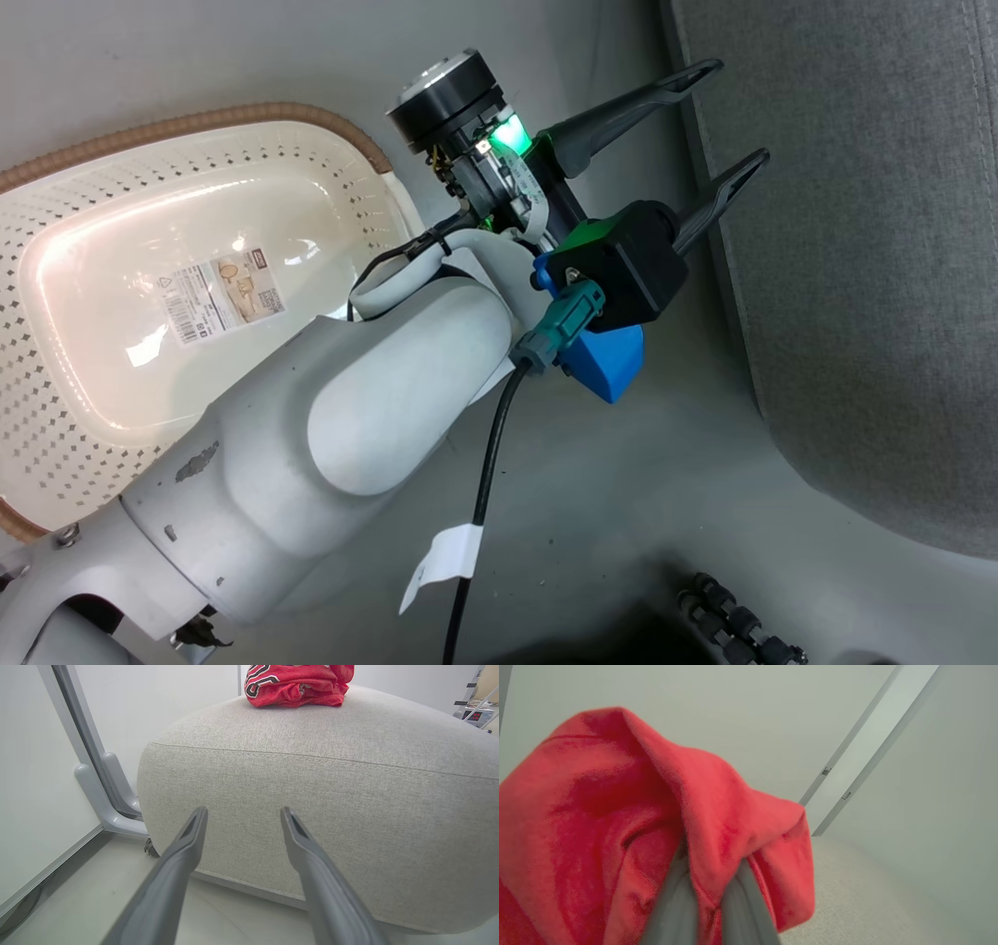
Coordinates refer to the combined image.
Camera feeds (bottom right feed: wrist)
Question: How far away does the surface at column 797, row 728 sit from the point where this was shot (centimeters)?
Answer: 87 centimeters

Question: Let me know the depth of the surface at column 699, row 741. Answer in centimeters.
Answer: 63 centimeters

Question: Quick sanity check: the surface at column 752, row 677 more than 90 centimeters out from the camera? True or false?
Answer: false

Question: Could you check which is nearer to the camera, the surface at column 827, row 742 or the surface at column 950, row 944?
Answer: the surface at column 950, row 944

